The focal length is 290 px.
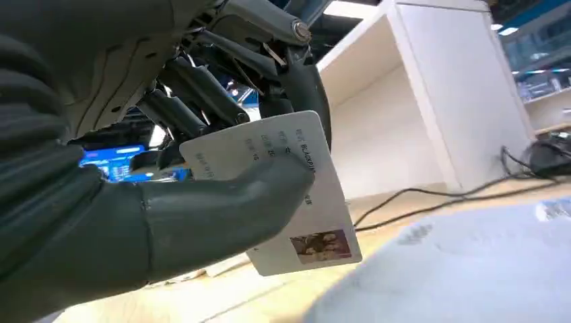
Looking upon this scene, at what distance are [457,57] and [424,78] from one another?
0.224ft

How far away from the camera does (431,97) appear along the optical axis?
0.296 meters

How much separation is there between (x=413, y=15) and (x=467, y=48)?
0.273 feet

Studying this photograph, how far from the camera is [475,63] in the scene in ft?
1.112

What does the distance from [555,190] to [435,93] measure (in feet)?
0.443

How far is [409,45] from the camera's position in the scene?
0.996ft

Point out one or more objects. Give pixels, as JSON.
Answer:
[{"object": "card", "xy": [322, 207]}]

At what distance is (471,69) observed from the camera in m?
0.333

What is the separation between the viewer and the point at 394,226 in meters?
0.260

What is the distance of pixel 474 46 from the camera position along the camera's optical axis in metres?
0.346

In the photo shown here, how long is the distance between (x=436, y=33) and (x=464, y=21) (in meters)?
0.062

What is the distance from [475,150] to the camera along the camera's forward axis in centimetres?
30.2

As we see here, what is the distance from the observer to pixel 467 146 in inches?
11.78

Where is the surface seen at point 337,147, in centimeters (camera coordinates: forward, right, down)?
(67.5, 10.9, -3.7)

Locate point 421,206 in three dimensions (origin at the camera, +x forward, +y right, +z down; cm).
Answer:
(30.0, 13.7, 4.6)
